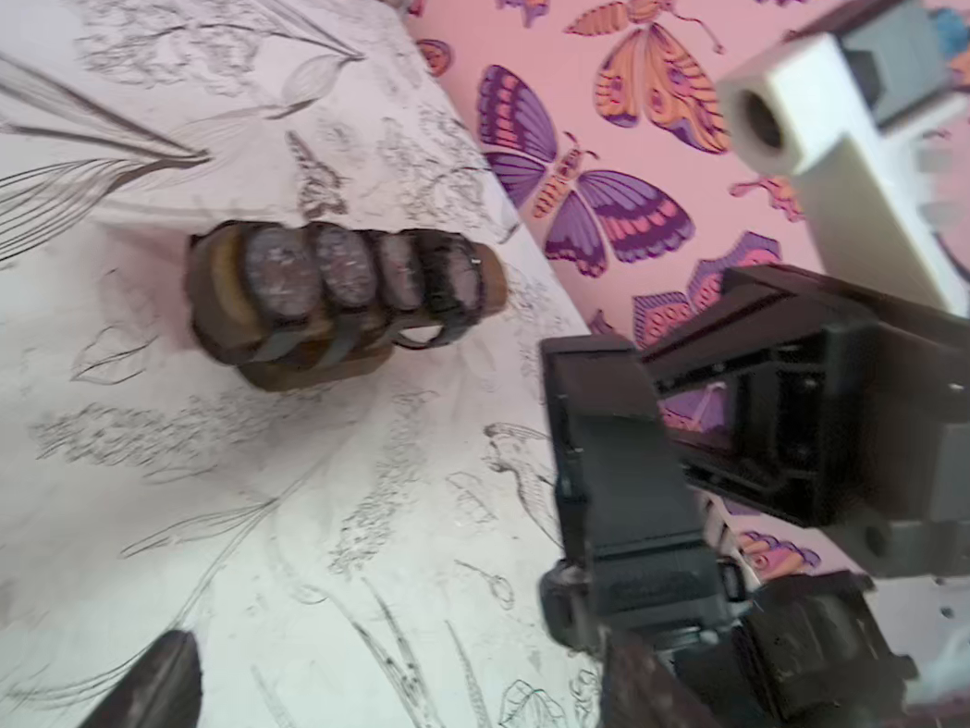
Is the round dark-dialled watch at <338, 247> within reach for the gripper fingertips if they can only go 44cm in a straight line? Answer yes or no.
=> Yes.
Please indicate whether the robot's gripper is to the left or right of the black watch at <444, 251> in the image.
=> Left.
Does the gripper overshoot the black watch at <444, 251> with its fingertips when it advances 10cm in its pointing direction? Answer yes or no.
=> No.
